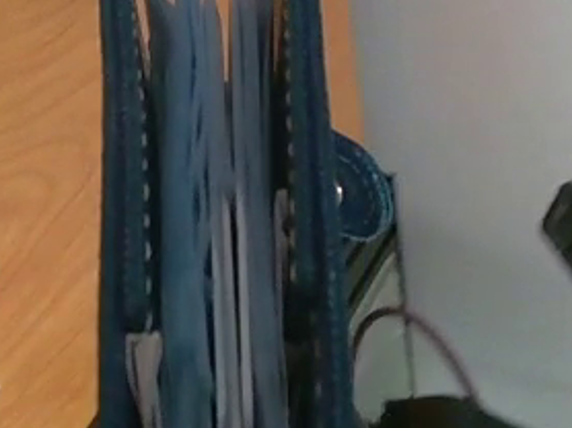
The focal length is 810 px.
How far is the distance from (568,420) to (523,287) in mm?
138

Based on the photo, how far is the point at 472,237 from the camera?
0.727m

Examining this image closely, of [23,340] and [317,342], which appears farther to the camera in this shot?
[23,340]

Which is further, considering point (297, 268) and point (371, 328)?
point (371, 328)

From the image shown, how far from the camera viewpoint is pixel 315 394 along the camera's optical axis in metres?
0.073

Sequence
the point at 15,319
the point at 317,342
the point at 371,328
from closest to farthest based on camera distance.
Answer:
the point at 317,342 → the point at 15,319 → the point at 371,328

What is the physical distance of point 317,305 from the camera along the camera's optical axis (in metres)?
0.073

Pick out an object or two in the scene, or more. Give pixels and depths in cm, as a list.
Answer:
- card holder (221,245): 7.9 cm

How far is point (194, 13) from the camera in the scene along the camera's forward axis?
8.6 cm

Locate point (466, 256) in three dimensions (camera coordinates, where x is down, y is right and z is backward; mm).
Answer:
(36, 157, -737)

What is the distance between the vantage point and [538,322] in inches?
29.05

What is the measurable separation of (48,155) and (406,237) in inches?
19.33

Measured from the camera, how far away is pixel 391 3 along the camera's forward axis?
65.6 cm

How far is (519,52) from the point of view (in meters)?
0.639

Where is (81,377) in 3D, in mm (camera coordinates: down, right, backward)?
(67, -84, -331)

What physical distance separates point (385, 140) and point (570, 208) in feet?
1.673

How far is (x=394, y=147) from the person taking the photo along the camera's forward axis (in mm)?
715

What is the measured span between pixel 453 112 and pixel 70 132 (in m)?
0.431
